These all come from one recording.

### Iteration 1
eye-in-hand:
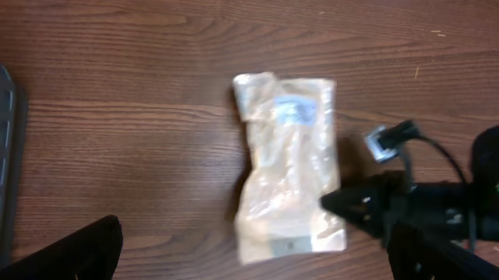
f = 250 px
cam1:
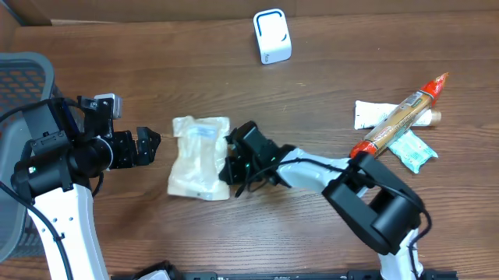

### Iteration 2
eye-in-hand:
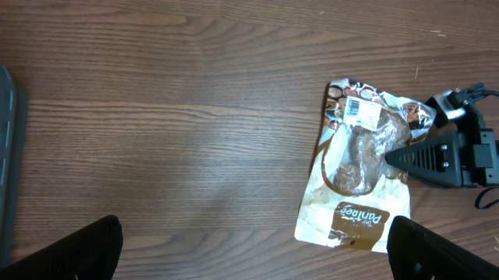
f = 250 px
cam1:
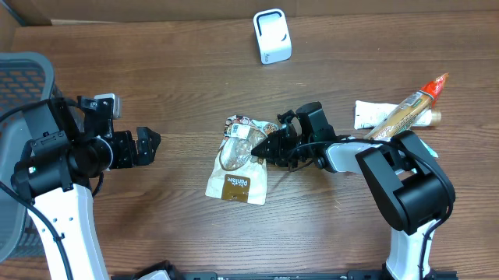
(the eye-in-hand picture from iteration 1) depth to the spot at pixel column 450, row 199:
0.25 m
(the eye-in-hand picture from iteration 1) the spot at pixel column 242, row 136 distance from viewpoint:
0.34 m
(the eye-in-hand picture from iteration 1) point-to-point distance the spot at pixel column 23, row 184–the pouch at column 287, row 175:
0.30 m
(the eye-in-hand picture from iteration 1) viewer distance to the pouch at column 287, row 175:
0.31 m
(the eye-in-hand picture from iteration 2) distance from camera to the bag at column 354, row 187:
0.35 m
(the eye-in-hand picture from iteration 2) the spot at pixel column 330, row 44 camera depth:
0.38 m
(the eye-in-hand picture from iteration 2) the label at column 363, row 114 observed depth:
0.35 m
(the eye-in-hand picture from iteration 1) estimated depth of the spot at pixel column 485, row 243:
0.39 m
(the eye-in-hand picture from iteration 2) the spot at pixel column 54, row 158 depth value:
0.29 m
